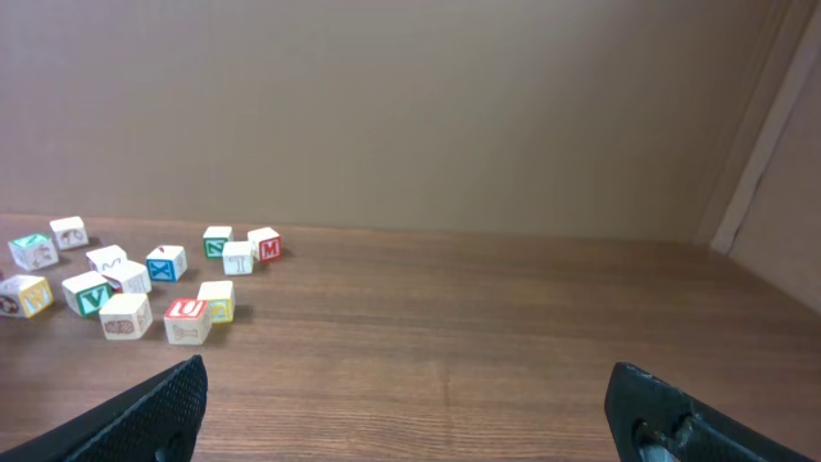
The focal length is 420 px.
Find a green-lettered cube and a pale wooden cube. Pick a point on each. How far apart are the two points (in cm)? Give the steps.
Green-lettered cube: pixel (86, 289), depth ~ 39.6 cm
Pale wooden cube: pixel (126, 318), depth ~ 36.9 cm
Difference in the image plane ~ 6.1 cm
Depth difference = 39.6 - 36.9 = 2.7 cm
Total distance = sqrt(difference in the image plane**2 + depth difference**2) = sqrt(6.1**2 + 2.7**2) = 6.7 cm
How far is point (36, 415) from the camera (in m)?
0.300
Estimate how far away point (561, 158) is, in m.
0.618
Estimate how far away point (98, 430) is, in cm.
6.3
